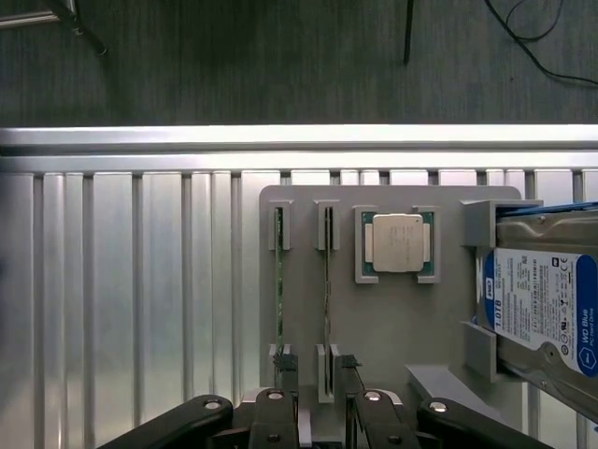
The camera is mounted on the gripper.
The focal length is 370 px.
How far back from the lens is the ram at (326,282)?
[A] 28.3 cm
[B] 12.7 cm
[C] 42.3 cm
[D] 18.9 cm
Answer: [A]
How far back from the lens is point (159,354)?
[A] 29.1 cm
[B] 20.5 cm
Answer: [A]
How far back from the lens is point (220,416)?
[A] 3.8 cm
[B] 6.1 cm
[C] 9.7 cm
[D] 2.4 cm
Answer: [C]
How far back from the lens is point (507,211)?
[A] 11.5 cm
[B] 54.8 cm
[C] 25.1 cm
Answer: [C]
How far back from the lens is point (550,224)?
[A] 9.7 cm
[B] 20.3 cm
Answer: [B]
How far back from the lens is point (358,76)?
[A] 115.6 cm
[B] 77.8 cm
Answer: [A]
